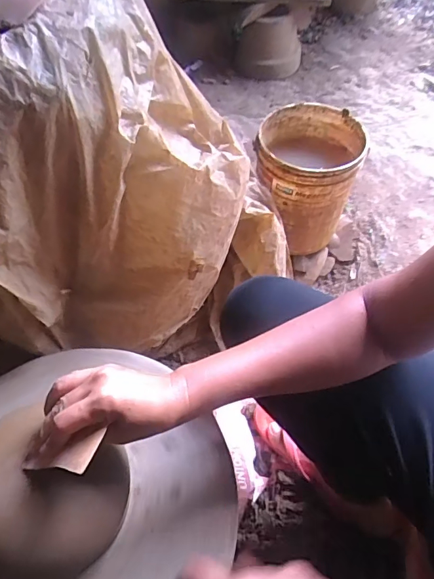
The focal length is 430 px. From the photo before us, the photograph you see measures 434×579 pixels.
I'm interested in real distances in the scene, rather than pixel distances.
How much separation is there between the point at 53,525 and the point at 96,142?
1.122 feet

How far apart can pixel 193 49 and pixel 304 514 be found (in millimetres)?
1164

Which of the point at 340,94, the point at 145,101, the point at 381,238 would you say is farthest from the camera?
the point at 340,94

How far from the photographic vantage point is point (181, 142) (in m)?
0.545

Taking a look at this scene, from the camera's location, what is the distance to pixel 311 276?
80.6 centimetres

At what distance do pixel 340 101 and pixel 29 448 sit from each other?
107.1 cm

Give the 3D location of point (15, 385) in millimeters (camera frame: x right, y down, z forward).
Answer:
(-248, 118, 520)

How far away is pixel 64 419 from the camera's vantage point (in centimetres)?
32.2

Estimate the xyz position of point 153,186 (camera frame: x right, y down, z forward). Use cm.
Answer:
(-7.2, -11.7, 48.2)

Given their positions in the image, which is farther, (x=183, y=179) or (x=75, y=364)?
(x=75, y=364)

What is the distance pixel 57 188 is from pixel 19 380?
250 mm

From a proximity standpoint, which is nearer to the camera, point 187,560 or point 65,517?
point 65,517

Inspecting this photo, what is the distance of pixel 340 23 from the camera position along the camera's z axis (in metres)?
1.285

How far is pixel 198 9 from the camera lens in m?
1.058

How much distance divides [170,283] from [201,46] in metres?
0.914

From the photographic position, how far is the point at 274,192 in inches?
27.56

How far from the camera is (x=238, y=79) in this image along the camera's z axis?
110.2 centimetres

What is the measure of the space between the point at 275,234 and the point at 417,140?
554mm

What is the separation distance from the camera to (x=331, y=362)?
0.379 meters

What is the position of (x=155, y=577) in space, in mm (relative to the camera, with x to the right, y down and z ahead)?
(-57, 269, 396)

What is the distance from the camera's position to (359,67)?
1184mm

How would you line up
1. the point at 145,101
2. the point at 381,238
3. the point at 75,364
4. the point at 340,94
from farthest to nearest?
the point at 340,94, the point at 381,238, the point at 75,364, the point at 145,101

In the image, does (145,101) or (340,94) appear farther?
(340,94)
